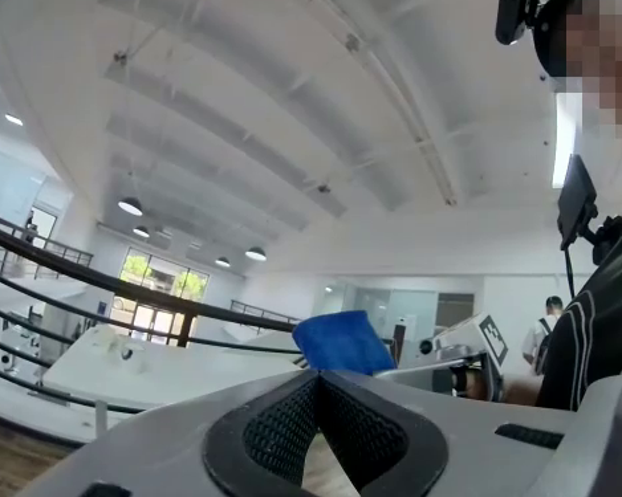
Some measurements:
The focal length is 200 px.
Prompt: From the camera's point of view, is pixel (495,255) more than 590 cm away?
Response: No

